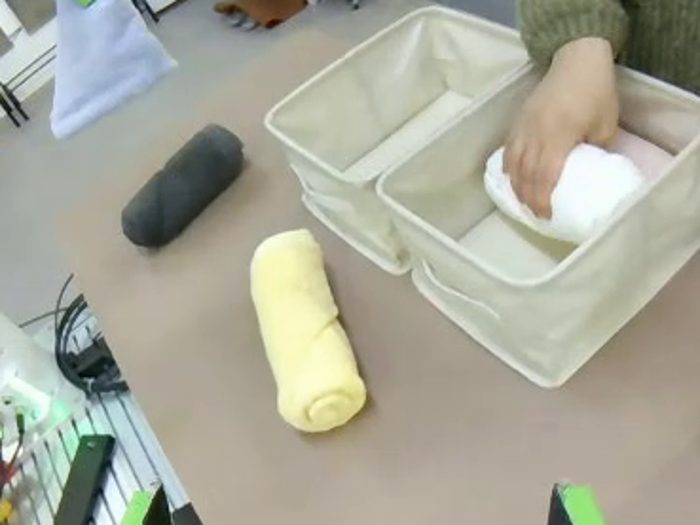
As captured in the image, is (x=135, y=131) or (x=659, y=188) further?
(x=135, y=131)

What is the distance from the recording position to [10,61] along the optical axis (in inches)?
147.88

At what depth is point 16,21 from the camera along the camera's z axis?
3657 millimetres

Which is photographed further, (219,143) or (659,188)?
(219,143)

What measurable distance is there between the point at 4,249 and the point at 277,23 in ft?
5.575

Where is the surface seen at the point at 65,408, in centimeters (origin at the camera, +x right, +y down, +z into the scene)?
(-45.2, 22.6, 101.3)

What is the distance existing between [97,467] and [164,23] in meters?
3.487

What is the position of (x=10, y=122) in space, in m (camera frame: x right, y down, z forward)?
(-2.078, -0.895, 3.838)

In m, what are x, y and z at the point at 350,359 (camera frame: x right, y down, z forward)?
(0.000, 0.092, 0.656)

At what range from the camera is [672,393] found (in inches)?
22.18

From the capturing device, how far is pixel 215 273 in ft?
2.892

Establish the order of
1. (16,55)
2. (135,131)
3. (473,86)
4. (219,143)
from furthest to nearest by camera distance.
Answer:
(16,55)
(135,131)
(219,143)
(473,86)

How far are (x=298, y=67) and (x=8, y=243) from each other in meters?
2.257

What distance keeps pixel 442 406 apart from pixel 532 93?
0.316m

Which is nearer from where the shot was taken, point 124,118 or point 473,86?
point 473,86

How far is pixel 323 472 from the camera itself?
63.9cm

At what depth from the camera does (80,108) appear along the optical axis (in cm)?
75.4

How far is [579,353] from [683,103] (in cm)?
26.4

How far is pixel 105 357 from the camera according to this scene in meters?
1.045

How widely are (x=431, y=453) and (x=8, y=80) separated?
4080 millimetres

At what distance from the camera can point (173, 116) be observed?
118.12 inches

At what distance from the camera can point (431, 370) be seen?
2.204 ft

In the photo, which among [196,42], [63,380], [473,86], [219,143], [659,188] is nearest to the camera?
[659,188]
